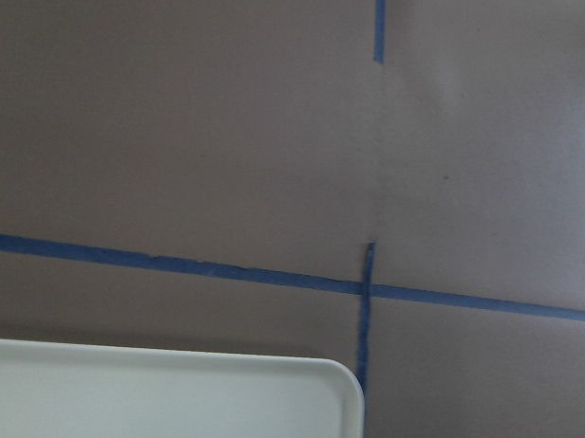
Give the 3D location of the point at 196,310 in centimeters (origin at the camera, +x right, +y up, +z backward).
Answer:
(-7.1, -6.8, -32.6)

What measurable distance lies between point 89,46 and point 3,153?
0.101 m

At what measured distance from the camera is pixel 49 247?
29.3 centimetres

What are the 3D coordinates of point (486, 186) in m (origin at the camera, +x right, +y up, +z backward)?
(0.187, 0.032, -0.428)

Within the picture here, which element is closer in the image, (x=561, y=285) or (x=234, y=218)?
(x=234, y=218)

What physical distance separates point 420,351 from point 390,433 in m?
0.071

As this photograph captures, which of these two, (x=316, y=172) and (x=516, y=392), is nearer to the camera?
(x=316, y=172)

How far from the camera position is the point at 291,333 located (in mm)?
350

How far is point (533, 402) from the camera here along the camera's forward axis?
0.419 m

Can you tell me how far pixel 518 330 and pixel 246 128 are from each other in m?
0.318

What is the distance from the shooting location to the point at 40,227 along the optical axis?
0.292m

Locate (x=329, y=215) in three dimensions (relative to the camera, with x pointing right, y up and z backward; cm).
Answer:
(3.1, 0.3, -37.9)

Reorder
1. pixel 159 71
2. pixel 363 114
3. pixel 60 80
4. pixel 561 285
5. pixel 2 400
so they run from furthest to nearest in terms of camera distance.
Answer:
1. pixel 561 285
2. pixel 363 114
3. pixel 159 71
4. pixel 60 80
5. pixel 2 400

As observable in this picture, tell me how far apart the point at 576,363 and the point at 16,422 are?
497 millimetres

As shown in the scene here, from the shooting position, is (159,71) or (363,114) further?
(363,114)

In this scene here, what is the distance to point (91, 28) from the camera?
330 millimetres

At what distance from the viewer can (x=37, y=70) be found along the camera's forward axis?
307 mm

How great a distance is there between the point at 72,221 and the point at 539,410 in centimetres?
44.5

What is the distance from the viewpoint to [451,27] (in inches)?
17.72

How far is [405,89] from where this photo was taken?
1.398 ft

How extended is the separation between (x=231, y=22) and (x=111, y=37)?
98 mm

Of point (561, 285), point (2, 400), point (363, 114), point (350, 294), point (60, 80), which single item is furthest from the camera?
point (561, 285)

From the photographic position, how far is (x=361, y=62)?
16.61 inches
